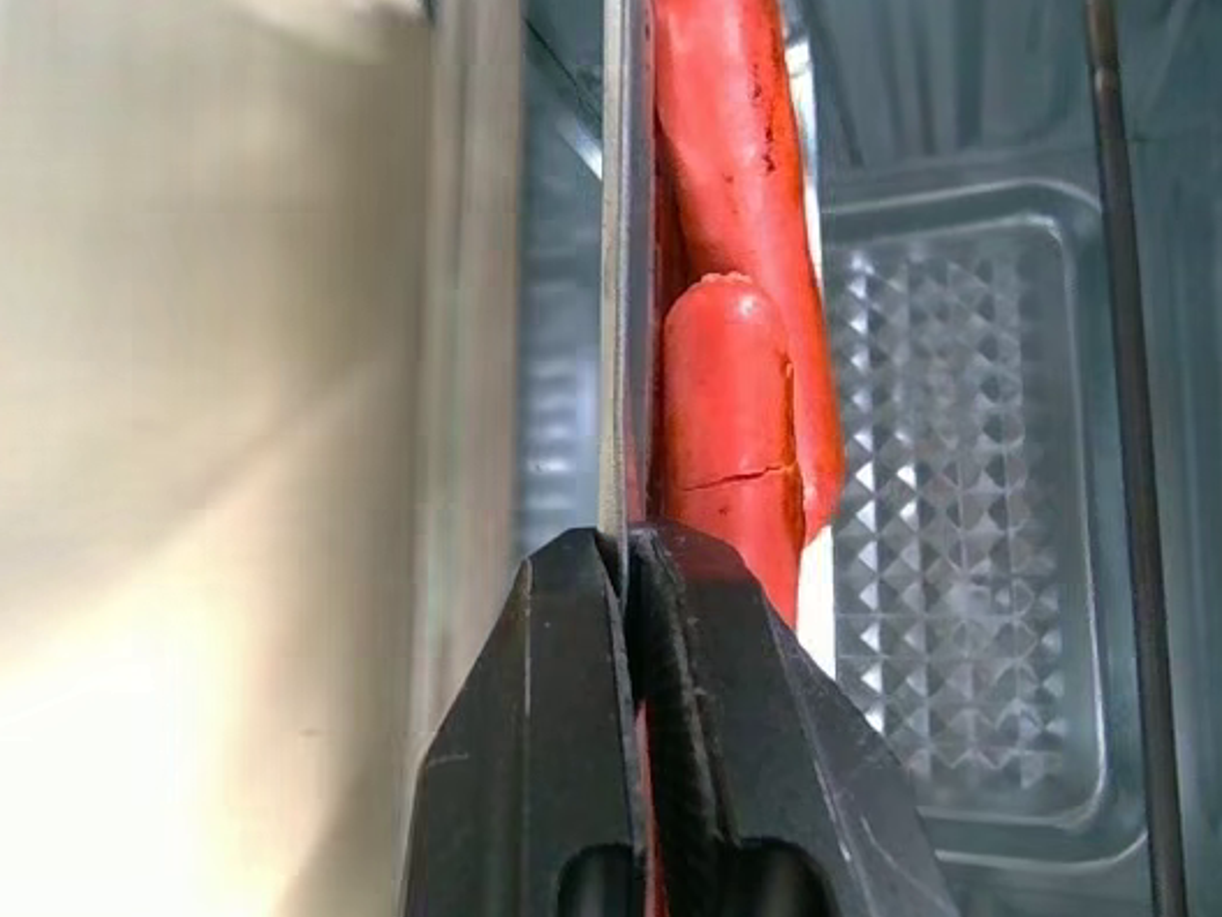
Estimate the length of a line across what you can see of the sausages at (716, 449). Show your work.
Real span ~ 1.6 cm
Endpoints: (656, 449), (794, 449)
Span in the image = 794 - 656 = 138 px
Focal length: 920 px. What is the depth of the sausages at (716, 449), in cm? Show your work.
Distance = focal length * real span / span in the image = 920 * 1.6 / 138 = 10.7 cm
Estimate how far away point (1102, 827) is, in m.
0.278
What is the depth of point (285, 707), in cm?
20.4
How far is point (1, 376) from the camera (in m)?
0.151
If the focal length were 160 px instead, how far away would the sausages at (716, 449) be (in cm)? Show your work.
Distance = focal length * real span / span in the image = 160 * 1.6 / 138 = 1.9 cm
